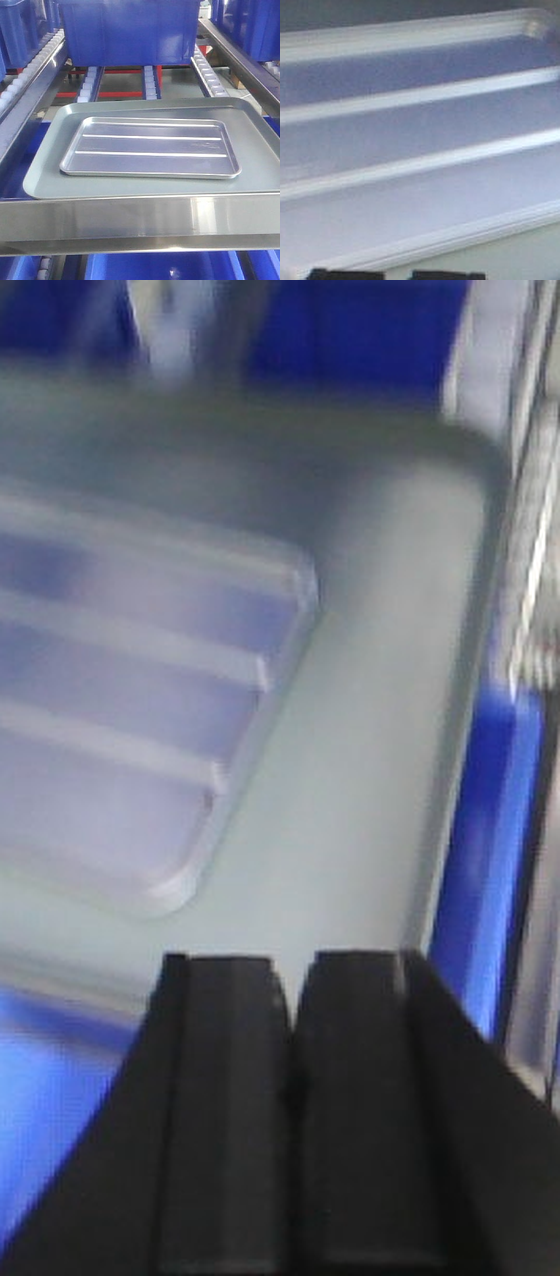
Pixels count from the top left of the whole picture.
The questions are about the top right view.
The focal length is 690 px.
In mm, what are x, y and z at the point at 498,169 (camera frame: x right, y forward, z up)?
(42, 373, -16)

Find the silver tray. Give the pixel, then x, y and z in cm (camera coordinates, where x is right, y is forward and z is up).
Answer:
(420,138), at (0.0, 37.1, 0.1)

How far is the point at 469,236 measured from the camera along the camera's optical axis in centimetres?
33.5

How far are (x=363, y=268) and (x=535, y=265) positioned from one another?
0.09m

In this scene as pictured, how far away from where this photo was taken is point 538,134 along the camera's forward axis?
15.70 inches

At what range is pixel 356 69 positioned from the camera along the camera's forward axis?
0.39 m

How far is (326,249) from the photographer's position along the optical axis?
0.31 metres

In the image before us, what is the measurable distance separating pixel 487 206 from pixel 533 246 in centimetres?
3.0

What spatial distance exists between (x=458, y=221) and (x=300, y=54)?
0.413 ft

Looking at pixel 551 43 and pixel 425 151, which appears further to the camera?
pixel 551 43

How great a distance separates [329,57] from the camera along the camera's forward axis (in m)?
0.38

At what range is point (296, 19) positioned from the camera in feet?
1.31

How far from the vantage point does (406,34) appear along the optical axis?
0.41m

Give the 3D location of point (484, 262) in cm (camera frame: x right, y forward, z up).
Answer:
(3.1, 33.3, -5.9)

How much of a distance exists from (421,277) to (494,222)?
0.787 feet

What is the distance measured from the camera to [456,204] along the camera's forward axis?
34.9 centimetres
